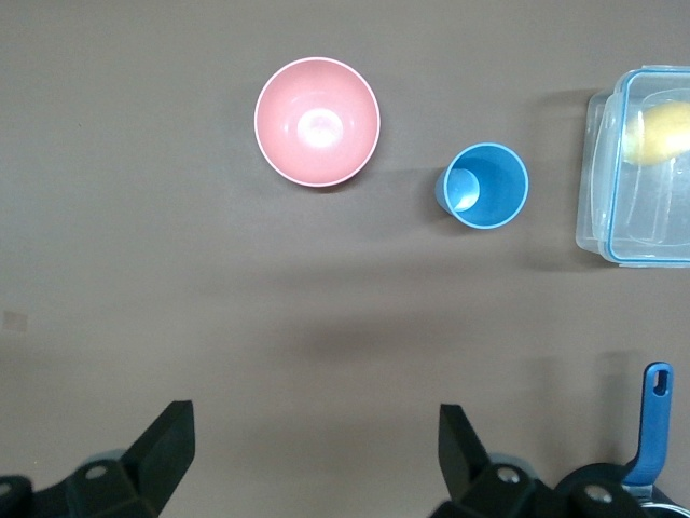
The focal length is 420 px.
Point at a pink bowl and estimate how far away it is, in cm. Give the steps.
Location: (317, 118)
Opposite edges: (272, 76), (362, 166)
Apparent span = √((362 - 272)² + (166 - 76)²) = 127 px
Real span ≈ 13.4 cm
Distance from the camera = focal length × real span / apparent span = 420 × 13.4 / 127 = 44.3 cm
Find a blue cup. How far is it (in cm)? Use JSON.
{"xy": [482, 188], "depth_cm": 50.0}
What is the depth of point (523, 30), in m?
0.485
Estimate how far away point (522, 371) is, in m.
0.539
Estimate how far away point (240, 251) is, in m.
0.516
